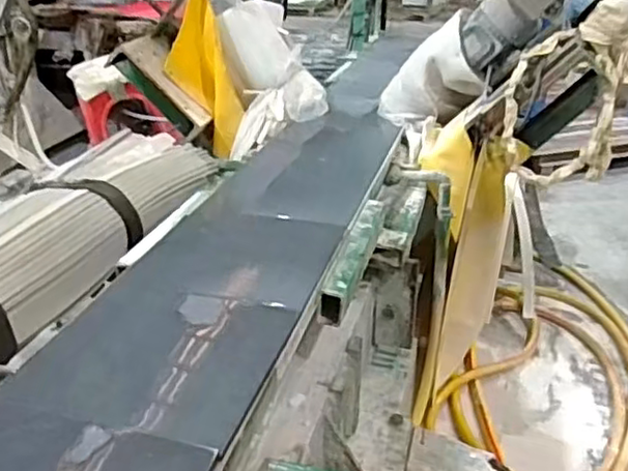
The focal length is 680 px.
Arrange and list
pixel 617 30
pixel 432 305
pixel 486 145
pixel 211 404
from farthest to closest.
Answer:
pixel 432 305 → pixel 486 145 → pixel 617 30 → pixel 211 404

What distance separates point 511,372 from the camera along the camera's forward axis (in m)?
2.157

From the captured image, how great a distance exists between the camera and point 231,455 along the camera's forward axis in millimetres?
754

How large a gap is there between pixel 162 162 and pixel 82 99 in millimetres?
999

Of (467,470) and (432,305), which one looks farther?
(432,305)

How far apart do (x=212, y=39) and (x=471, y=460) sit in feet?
4.015

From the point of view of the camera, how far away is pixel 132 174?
155.7 cm

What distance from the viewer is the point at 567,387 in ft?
6.933

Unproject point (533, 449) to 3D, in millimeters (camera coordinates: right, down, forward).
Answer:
(588, 577, 1867)

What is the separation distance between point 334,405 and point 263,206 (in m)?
1.108

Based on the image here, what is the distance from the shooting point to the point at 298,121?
1.933 m

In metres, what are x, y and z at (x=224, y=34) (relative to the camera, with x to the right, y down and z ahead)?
(-0.242, -0.539, 1.818)

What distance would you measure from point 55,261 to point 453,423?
118.1 centimetres

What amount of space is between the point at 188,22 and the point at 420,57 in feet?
2.033

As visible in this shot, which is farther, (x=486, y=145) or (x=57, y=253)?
(x=486, y=145)

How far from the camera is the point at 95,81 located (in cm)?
245.7

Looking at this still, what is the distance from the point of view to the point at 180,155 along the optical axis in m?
1.650

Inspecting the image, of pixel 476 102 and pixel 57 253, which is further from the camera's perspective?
pixel 476 102

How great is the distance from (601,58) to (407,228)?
54.7cm

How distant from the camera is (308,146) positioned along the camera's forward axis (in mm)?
2043

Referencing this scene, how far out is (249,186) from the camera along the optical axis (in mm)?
2105

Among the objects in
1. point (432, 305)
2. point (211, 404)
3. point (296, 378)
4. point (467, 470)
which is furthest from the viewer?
point (432, 305)

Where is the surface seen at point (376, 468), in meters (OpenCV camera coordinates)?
(0.111, 0.417, 1.230)
